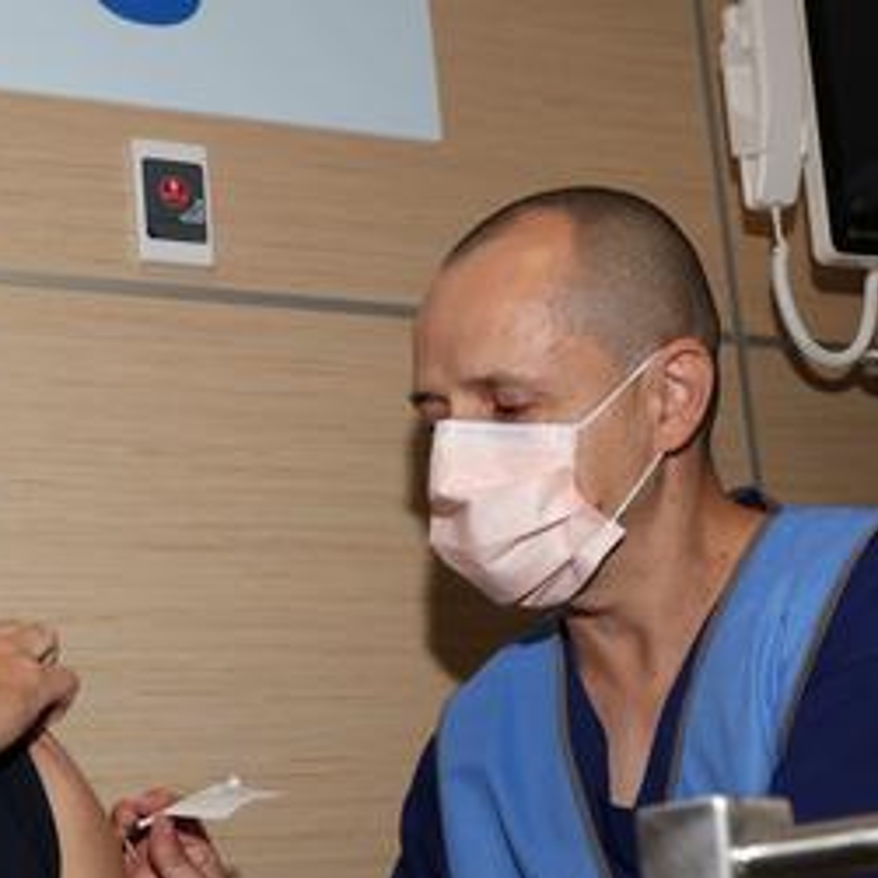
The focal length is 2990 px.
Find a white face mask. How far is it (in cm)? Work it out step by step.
Pixel: (522, 505)
Opposite edges: (480, 592), (645, 358)
Apparent size = √((645 - 480)² + (592 - 358)²) = 286 px
True size ≈ 15.5 cm
Distance = focal length · true size / apparent size = 2990 · 15.5 / 286 = 162.0 cm
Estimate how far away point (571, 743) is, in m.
1.620
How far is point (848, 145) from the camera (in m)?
1.977
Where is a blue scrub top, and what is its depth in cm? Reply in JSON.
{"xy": [848, 753], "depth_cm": 145.8}
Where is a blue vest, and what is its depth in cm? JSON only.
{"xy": [739, 753], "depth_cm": 151.4}
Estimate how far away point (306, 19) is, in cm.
189.3
